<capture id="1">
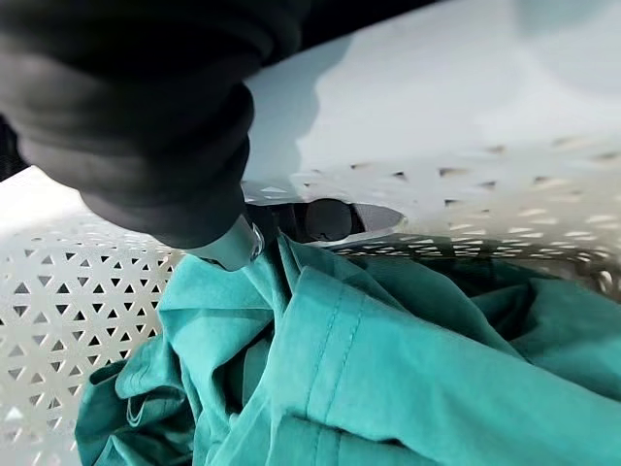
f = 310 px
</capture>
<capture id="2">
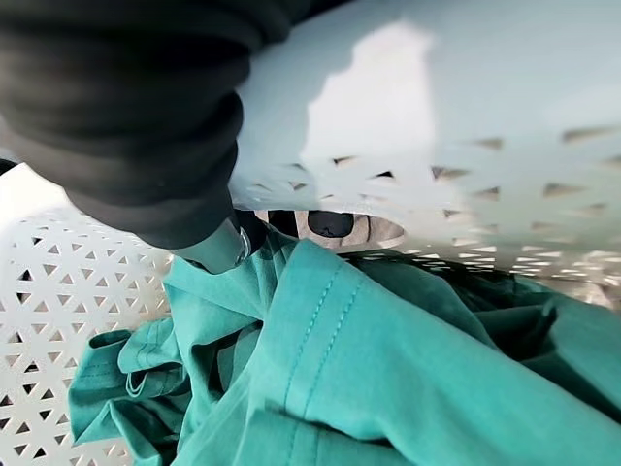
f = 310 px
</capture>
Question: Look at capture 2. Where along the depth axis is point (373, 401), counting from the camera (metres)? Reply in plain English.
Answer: The z-distance from the camera to point (373, 401) is 0.074 m.

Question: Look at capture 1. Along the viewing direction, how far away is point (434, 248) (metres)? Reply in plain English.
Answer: The photo places point (434, 248) at a depth of 0.139 m.

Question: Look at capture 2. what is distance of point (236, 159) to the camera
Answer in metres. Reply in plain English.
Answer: Point (236, 159) lies at roughly 0.068 m from the camera.

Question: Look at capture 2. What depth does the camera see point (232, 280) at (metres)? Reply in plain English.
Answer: In camera coordinates, point (232, 280) has a depth of 0.121 m.

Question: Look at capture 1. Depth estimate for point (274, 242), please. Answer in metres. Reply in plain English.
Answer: Measured from the camera, point (274, 242) is 0.110 m away.

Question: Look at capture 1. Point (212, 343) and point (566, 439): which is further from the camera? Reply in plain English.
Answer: In terms of distance to the camera, between point (212, 343) and point (566, 439) the larger belongs to point (212, 343).

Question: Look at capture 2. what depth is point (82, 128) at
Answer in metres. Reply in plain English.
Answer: Point (82, 128) has a depth from the camera of 0.044 m.

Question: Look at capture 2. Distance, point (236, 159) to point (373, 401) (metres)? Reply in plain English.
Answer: As the crow flies, point (236, 159) to point (373, 401) is 0.065 m.

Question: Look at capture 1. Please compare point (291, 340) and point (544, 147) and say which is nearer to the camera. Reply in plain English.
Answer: For point (291, 340) versus point (544, 147), closer to the camera is point (544, 147).

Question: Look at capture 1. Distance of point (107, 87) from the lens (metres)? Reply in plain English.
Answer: In camera coordinates, point (107, 87) has a depth of 0.038 m.

